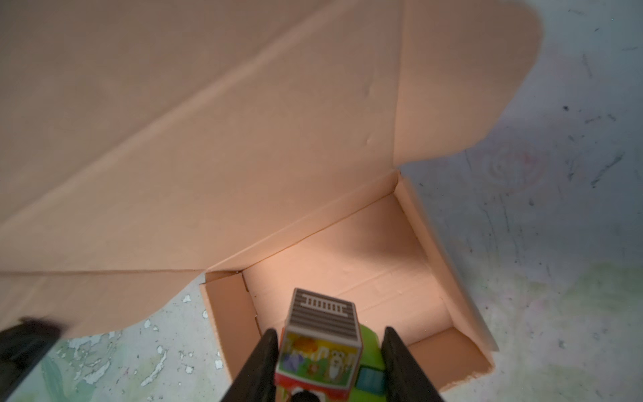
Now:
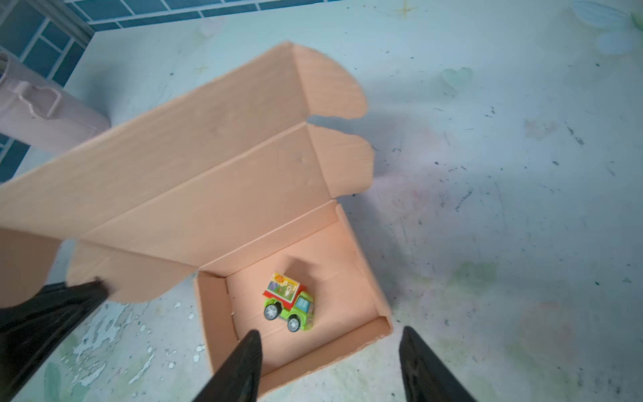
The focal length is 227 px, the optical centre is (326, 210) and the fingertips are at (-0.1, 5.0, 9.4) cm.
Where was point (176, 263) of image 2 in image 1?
[166, 272]
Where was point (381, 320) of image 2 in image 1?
[464, 339]
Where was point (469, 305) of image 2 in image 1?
[598, 324]
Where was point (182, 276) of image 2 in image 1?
[181, 285]
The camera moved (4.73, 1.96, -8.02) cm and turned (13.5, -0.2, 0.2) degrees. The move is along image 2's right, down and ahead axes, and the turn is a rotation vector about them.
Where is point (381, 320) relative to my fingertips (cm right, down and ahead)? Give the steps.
Match in image 1: (464, 339)
Lens distortion: small
Without the rotation = (464, 339) rotated by (-13.5, 0.2, -0.2) degrees = (492, 422)
Parallax in x = 492 - 381 = 111 px
Pixels from centre = 492 - 326 = 166 px
Depth = (focal length * move right - pixels from centre * move ahead) / parallax = (227 * 4.73 - 166 * (-8.02)) / 111 = (1073.71 - (-1331.32)) / 111 = 2405.03 / 111 = 21.7 cm
Right of the camera: about 5.2 cm
Down from the camera: about 9.8 cm
Offset = (right, down, depth) - fingertips = (5.2, 9.8, 21.7) - (-0.1, 5.0, 9.4) = (5.3, 4.8, 12.3) cm
Between the fingers? no
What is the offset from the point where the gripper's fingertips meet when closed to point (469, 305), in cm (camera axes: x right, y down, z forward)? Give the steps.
Match in image 1: (598, 324)
Lens distortion: small
Without the rotation = (598, 324) rotated by (-13.5, 0.2, -0.2) degrees = (647, 401)
Parallax in x = 647 - 469 = 178 px
Pixels from centre = 647 - 326 = 321 px
Depth = (focal length * move right - pixels from centre * move ahead) / parallax = (227 * 4.73 - 321 * (-8.02)) / 178 = (1073.71 - (-2574.42)) / 178 = 3648.13 / 178 = 20.5 cm
Right of the camera: about 12.9 cm
Down from the camera: about 8.0 cm
Offset = (right, down, depth) - fingertips = (12.9, 8.0, 20.5) - (-0.1, 5.0, 9.4) = (13.0, 3.0, 11.1) cm
Between the fingers? no
